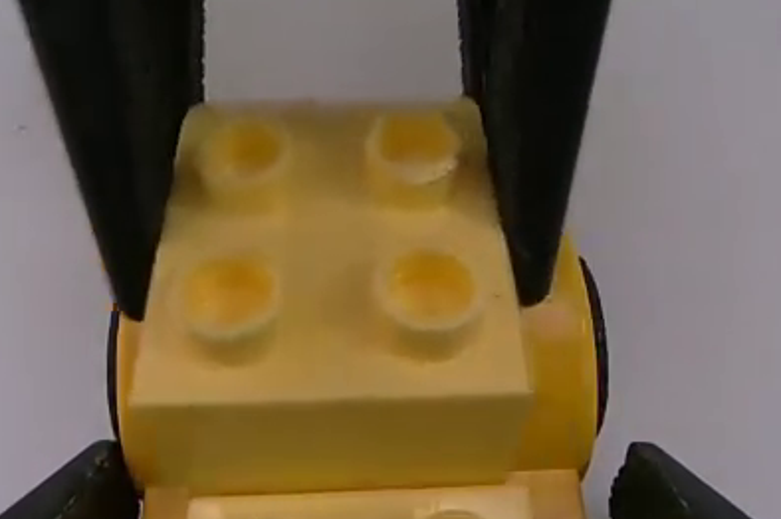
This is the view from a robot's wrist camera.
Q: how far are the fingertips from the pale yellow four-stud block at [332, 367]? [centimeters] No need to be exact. 3
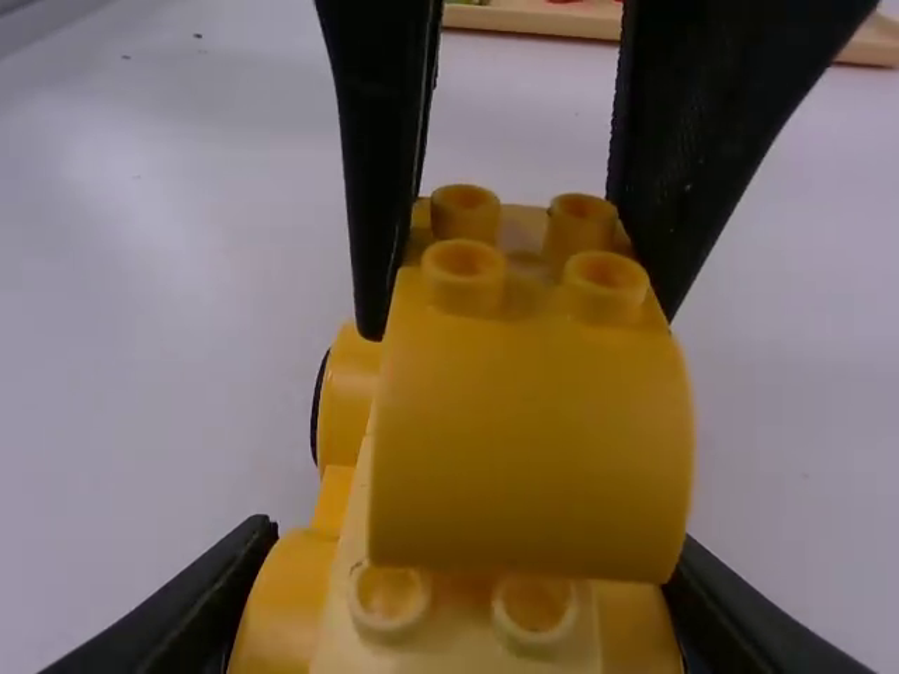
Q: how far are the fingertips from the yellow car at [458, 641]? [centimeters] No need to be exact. 4
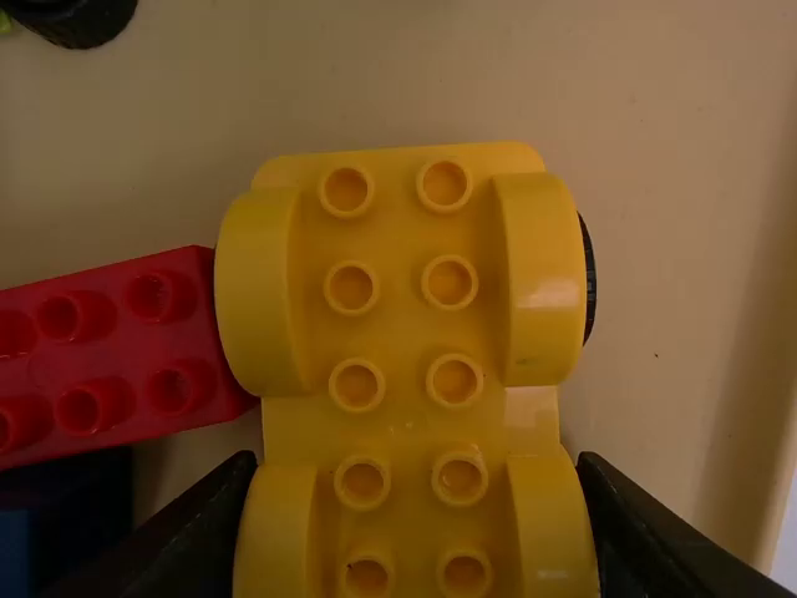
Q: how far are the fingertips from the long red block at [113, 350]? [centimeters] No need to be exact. 6
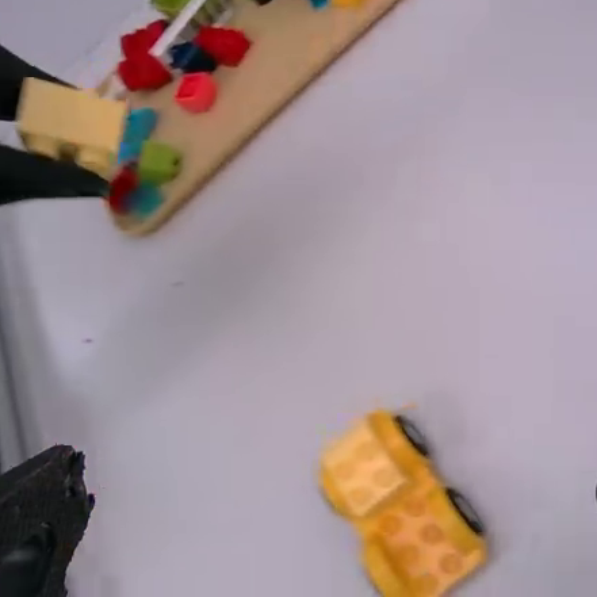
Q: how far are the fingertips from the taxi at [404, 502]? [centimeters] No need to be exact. 20
